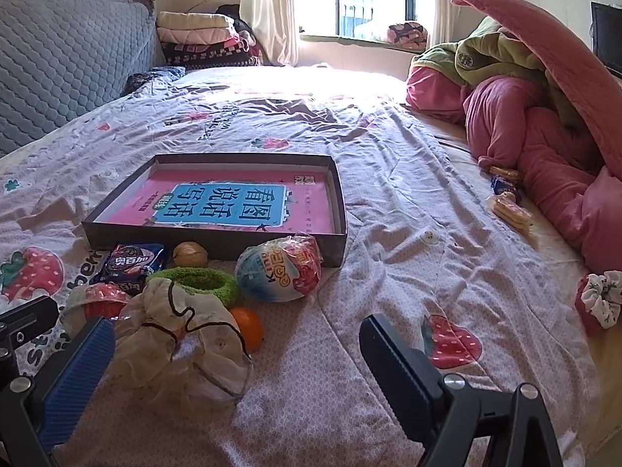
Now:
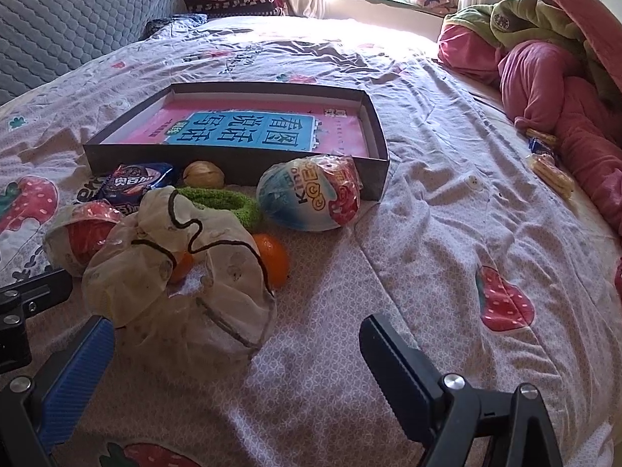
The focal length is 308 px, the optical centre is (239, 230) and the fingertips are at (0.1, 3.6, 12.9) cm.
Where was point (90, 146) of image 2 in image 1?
[89, 223]
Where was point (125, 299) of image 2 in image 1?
[141, 367]
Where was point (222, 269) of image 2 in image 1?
[211, 340]
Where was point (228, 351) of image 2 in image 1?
[219, 399]
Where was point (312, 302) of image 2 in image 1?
[282, 359]
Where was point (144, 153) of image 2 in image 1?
[138, 233]
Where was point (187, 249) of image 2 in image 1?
[184, 328]
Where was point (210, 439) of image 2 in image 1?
[210, 466]
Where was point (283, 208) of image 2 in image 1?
[256, 286]
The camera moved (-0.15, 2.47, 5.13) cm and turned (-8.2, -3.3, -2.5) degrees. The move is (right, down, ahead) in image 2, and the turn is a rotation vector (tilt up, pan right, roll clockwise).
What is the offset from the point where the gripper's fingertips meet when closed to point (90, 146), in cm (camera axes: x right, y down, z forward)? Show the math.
In image 1: (89, 223)
Lens distortion: too large to triangulate
Estimated depth ≈ 29.3 cm
Right of the camera ≈ -15.9 cm
Down from the camera ≈ -9.0 cm
From the fingertips = (right, down, depth) - fingertips = (-15.9, -9.0, 29.3) - (0.1, 3.6, 12.9) = (-16.0, -12.6, 16.4) cm
Is that point where the fingertips would close? no
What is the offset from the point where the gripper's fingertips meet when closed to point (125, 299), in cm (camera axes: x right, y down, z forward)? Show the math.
In image 1: (141, 367)
Lens distortion: too large to triangulate
Estimated depth ≈ 13.1 cm
Right of the camera ≈ -5.2 cm
Down from the camera ≈ 3.1 cm
From the fingertips = (right, down, depth) - fingertips = (-5.2, 3.1, 13.1) - (0.1, 3.6, 12.9) = (-5.3, -0.5, 0.2) cm
Is that point where the fingertips would close? no
